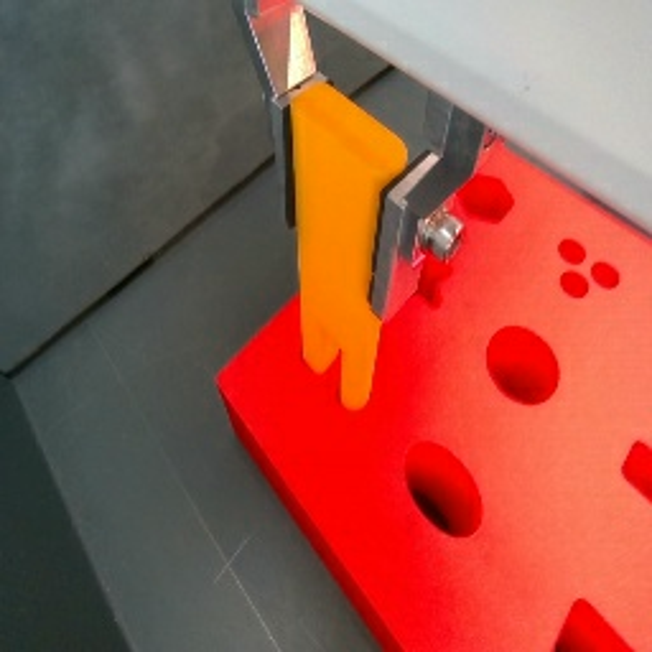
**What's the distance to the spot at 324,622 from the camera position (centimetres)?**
19.8 centimetres

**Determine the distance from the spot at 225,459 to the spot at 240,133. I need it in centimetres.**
20.8 centimetres

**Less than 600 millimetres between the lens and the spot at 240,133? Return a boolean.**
True

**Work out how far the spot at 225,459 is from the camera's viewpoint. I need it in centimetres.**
23.8 centimetres

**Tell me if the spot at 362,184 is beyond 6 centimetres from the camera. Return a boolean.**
True

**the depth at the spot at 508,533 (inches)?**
6.6 inches

